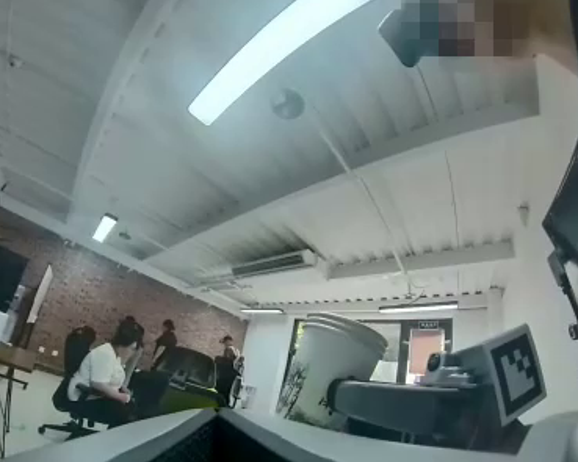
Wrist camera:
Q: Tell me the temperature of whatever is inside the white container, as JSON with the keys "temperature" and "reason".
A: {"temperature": null, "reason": "The photo can't show how warm or cold the contents are."}
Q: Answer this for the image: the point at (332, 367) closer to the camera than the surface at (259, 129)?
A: yes
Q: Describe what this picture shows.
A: A tilted, wide-angle view of an indoor workspace shows a white cup-like container next to a grey gripper part with a black-and-white marker, with people near a brick wall in the background.
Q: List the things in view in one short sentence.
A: There are a white cup-like container, a grey gripper part with a square marker, people, office chairs, ceiling lights and a brick wall.
